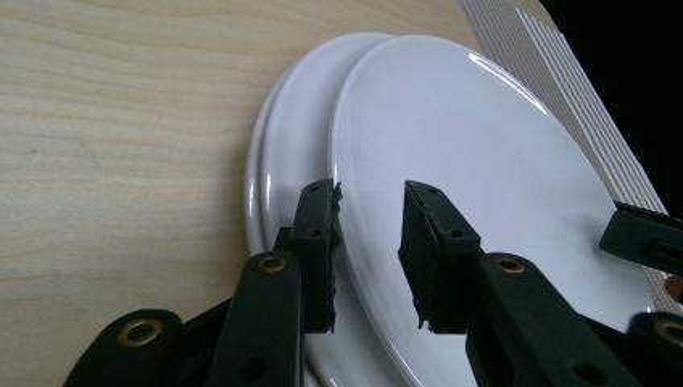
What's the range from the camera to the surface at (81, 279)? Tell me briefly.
9.2 cm.
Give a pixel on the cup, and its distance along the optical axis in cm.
I don't see any cup in this image.
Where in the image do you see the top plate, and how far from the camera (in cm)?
(476, 186), 20.1 cm
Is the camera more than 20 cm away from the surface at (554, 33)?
Yep
